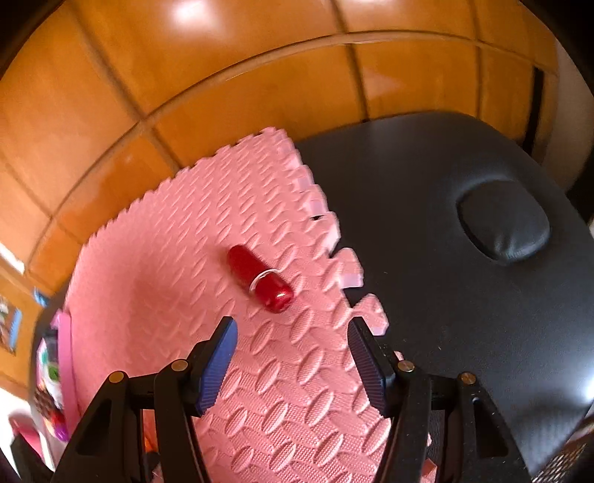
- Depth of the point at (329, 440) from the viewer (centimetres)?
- 11.1 cm.
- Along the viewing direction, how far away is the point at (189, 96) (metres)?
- 0.281 m.
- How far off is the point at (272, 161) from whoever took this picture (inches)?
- 11.5 in.
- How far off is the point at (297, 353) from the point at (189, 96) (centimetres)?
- 40.4 cm.
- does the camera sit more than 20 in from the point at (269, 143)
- No.
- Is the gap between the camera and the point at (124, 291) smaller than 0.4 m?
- Yes.
